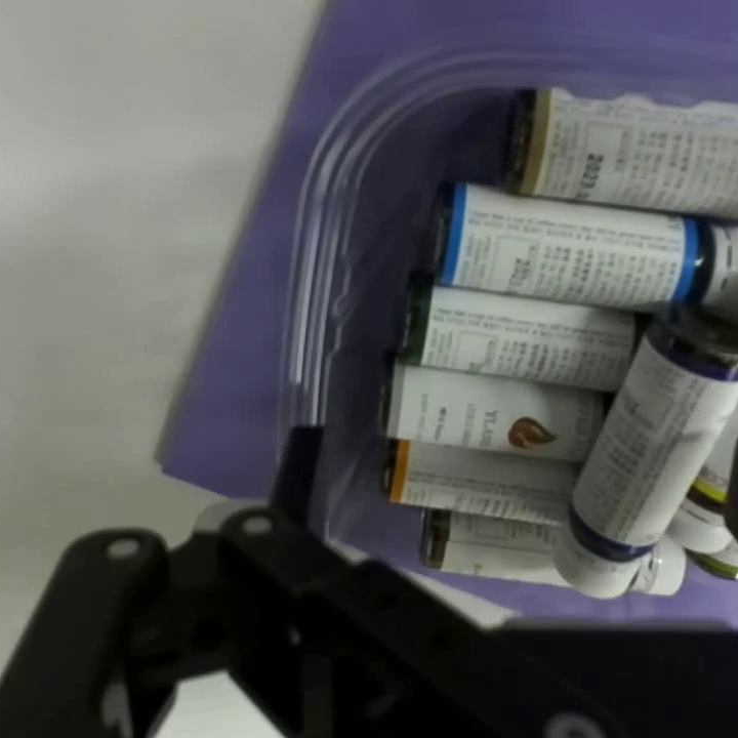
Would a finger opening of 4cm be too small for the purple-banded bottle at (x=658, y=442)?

no

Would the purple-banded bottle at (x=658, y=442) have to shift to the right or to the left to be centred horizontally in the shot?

left

